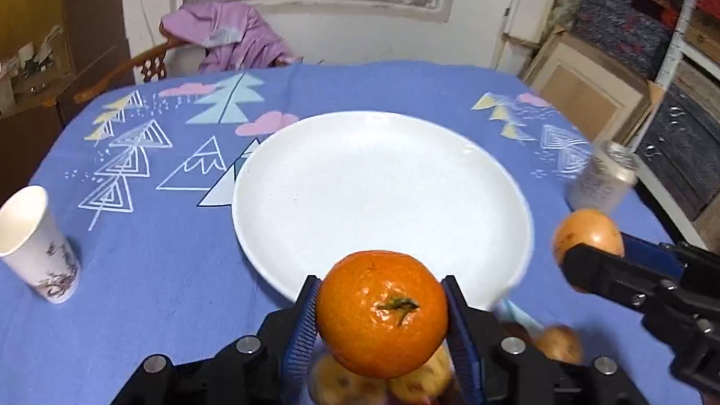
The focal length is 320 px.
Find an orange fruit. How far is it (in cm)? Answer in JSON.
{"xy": [380, 307], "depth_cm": 9.2}
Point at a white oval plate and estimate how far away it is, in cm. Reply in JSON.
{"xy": [336, 184], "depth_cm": 30.8}
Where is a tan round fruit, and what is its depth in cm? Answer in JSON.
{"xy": [429, 381], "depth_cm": 16.0}
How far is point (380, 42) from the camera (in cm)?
126.7
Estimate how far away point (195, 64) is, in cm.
106.6
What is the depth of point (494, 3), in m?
1.191
